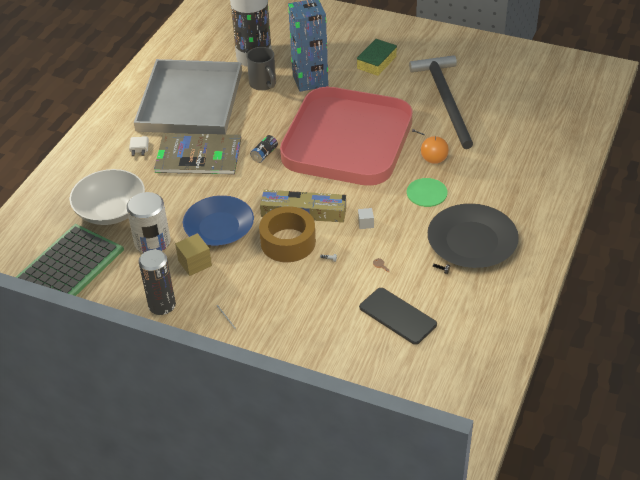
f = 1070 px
camera range to the can at x=157, y=282: 1.99 metres
estimated 3D distance, the mug at x=261, y=68 to the can at x=157, y=282: 0.72 metres
extra depth of the mug at x=261, y=68 over the surface at x=469, y=256: 0.36 metres
camera-to-box at x=308, y=203 distance: 2.22 metres
viewer distance to the surface at x=171, y=234: 2.22 metres
